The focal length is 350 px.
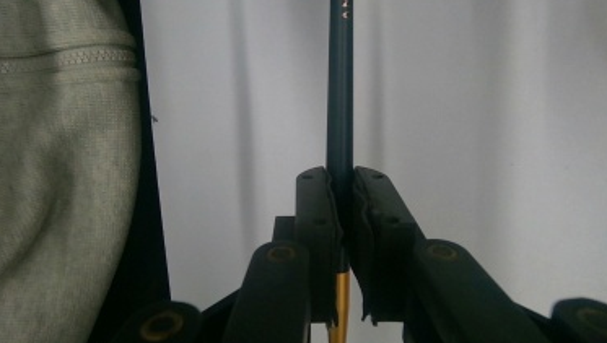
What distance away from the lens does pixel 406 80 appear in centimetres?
17.3

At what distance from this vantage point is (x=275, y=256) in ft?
0.224

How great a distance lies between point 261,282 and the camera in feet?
0.203

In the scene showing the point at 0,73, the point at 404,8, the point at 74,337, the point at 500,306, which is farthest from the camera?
the point at 74,337

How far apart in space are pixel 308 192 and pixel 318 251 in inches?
0.65

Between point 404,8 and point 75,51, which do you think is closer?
point 404,8

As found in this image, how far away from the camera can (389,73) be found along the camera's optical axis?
6.81 inches

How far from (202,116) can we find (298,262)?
0.417 feet

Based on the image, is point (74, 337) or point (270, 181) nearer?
point (270, 181)

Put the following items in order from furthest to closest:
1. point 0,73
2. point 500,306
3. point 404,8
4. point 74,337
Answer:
1. point 74,337
2. point 0,73
3. point 404,8
4. point 500,306

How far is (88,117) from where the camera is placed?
0.647ft

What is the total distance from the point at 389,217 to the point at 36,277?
232mm

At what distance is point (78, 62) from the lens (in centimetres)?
19.3

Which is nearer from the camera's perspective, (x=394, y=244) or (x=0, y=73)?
(x=394, y=244)

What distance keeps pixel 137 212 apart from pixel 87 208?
0.034 m

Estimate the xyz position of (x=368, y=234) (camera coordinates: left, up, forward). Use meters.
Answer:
(-0.014, -0.014, 0.076)

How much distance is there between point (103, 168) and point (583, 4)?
27.1 centimetres

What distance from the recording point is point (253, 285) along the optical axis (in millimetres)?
61

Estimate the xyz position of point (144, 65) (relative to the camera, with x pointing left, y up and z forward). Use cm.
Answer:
(9.9, 6.6, 22.0)

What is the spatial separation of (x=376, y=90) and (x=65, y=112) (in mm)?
166

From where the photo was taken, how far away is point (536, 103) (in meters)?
0.175

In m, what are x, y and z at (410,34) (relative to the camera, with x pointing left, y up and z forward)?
(-0.052, 0.066, 0.171)

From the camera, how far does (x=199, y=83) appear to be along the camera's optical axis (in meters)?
0.172
